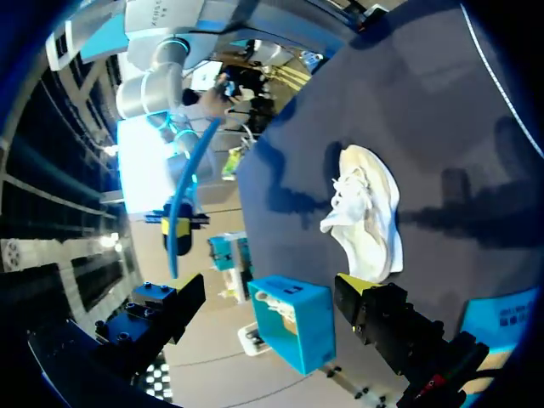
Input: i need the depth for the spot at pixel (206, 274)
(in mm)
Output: The spot at pixel (206, 274) sits about 2310 mm away.
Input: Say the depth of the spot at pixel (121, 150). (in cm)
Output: It's roughly 129.1 cm from the lens.
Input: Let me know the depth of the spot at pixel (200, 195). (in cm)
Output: It's 213.3 cm away.
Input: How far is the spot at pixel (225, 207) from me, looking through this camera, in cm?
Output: It's about 242.2 cm away.
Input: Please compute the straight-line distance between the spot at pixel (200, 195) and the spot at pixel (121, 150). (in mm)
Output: Estimated: 1139 mm.
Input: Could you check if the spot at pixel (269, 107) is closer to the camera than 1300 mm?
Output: No
